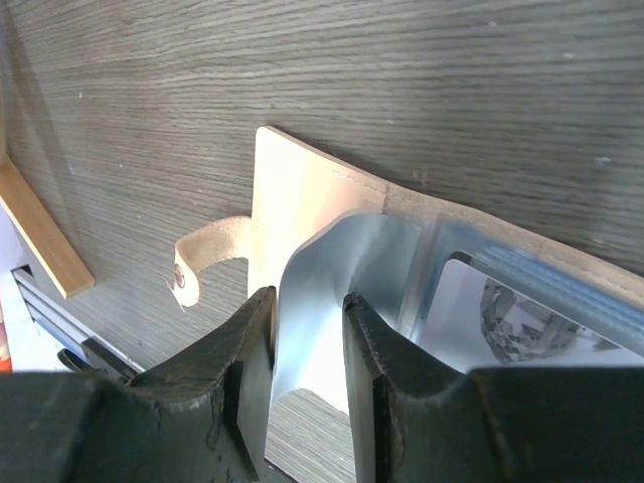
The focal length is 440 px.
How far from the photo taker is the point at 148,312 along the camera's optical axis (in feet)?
0.990

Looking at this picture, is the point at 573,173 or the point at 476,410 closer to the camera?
the point at 476,410

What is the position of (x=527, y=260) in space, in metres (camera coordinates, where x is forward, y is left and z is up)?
(0.108, -0.051, -0.005)

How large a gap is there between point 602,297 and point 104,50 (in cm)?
22.5

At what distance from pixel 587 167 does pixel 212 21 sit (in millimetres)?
128

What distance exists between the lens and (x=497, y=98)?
0.103 meters

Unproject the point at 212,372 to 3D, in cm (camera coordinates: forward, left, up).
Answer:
(7.8, 2.0, -2.4)

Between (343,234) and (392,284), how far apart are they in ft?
0.070

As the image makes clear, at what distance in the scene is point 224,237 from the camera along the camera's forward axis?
0.175m

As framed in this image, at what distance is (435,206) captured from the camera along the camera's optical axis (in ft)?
0.400

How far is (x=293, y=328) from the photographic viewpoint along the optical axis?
142 mm

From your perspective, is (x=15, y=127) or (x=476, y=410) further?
(x=15, y=127)

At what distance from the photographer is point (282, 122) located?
151 millimetres

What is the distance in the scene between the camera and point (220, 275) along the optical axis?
0.712ft

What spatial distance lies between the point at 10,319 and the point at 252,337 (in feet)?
2.002

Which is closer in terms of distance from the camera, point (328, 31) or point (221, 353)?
point (221, 353)

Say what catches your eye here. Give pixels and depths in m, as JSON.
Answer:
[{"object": "credit card", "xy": [519, 322], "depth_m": 0.108}]

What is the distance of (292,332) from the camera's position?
142mm
